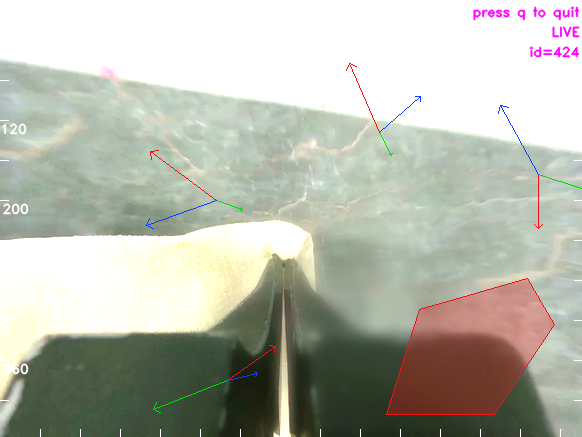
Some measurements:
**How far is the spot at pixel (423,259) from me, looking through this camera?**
372 mm.

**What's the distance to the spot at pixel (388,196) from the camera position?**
387 mm.

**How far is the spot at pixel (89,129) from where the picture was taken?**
408 mm.

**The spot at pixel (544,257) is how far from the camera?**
372 mm.

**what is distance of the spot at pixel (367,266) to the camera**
371 mm.

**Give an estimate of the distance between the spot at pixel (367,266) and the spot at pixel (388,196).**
80 mm.

